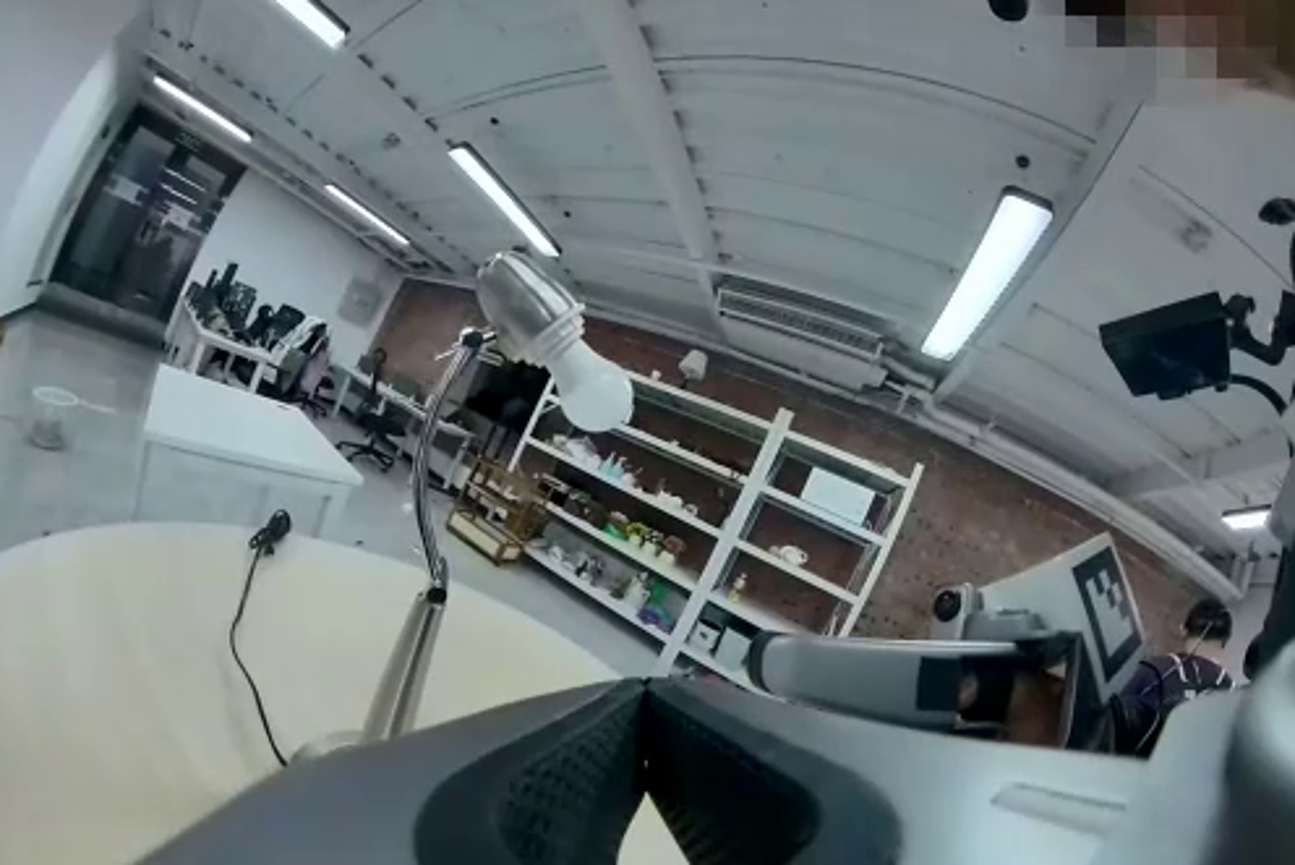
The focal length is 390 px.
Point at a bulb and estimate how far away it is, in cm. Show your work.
Location: (593, 390)
Edges: (578, 340), (607, 430)
Size in the image = sqrt((607 - 578)^2 + (430 - 340)^2) = 95 px
True size ≈ 6.2 cm
Distance = focal length * true size / size in the image = 390 * 6.2 / 95 = 25.5 cm
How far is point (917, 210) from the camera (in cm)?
150.4
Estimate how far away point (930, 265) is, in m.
1.79
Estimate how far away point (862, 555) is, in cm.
300.5
